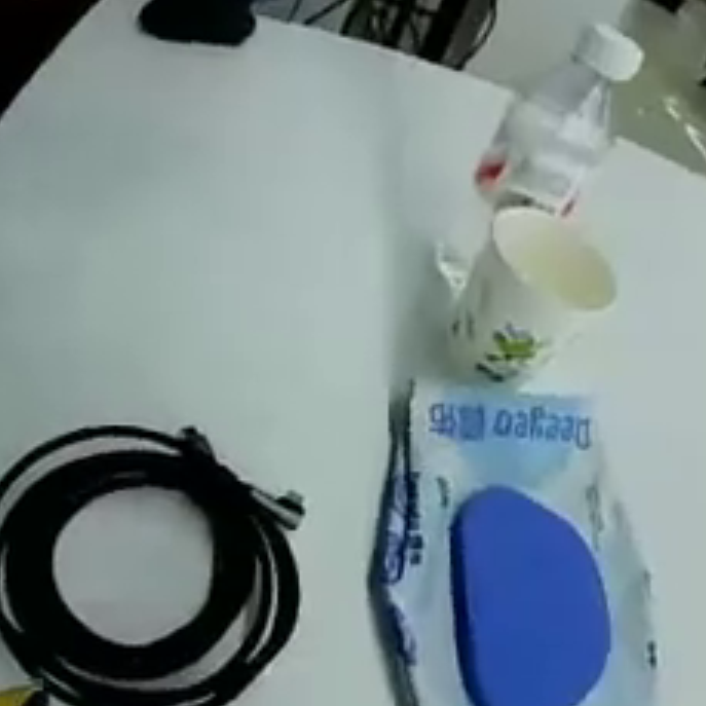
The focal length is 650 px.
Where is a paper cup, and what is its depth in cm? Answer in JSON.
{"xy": [544, 279], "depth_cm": 29.6}
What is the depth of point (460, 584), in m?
0.27
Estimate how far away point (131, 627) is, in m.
0.22
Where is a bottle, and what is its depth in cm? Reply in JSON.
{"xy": [556, 131], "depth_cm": 30.5}
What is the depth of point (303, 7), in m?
1.58
